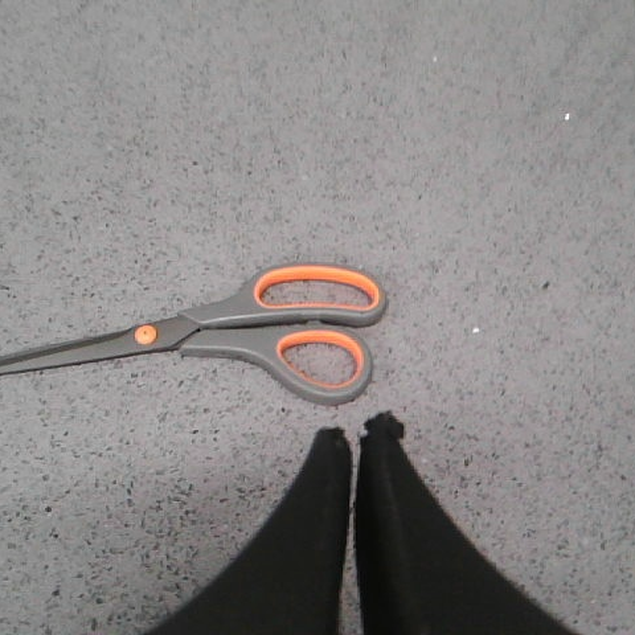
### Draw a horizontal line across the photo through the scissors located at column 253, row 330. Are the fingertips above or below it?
In the photo, the fingertips are below the scissors located at column 253, row 330.

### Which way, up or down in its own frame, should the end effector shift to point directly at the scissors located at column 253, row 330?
The gripper should go down.

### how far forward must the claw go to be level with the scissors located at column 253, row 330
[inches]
8.0in in the pointing direction.

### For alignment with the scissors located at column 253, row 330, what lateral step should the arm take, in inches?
It comes to 1.9in to the left.

